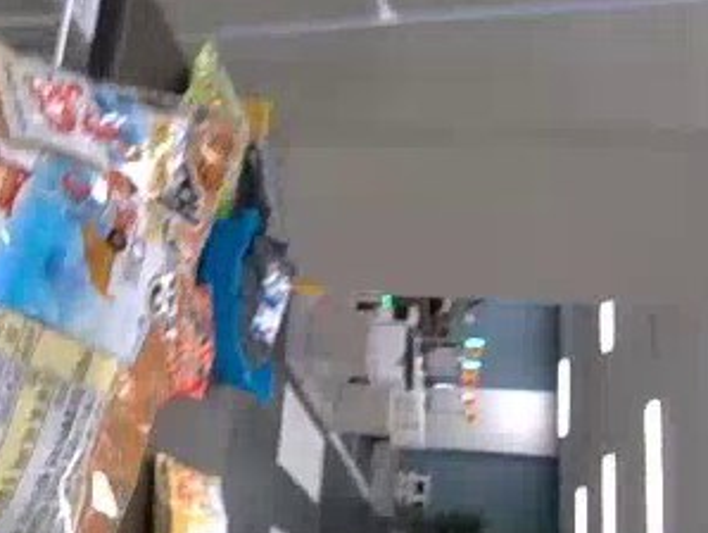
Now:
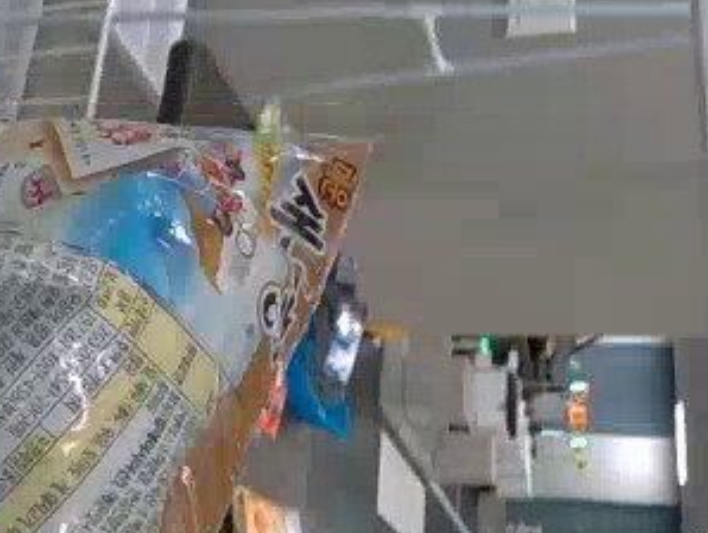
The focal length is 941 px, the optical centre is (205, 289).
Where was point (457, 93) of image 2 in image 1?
[399, 44]
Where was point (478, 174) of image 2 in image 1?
[416, 132]
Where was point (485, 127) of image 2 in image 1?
[426, 82]
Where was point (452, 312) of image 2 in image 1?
[374, 271]
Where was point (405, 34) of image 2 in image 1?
out of view
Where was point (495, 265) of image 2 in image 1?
[423, 225]
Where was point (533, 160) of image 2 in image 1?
[473, 120]
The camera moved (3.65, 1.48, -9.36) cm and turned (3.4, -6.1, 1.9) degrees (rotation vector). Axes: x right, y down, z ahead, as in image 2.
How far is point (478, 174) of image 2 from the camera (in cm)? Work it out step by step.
Match in image 1: (416, 132)
Lens distortion: small
With the camera's turn undone = (416, 132) rotated by (-3.4, 6.1, -1.9) degrees = (517, 176)
Shift in x = 517 - 478 = 39 px
Pixels from centre = 517 - 205 = 312 px
Depth = (focal length × move right - pixels from centre × move ahead) / shift = (941 × 3.65 - 312 × (-9.36)) / 39 = (3434.65 - (-2920.32)) / 39 = 6354.97 / 39 = 162.9 cm
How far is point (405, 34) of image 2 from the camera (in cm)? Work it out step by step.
Match in image 1: out of view, so can't triangulate
Estimated depth ≈ 177.3 cm
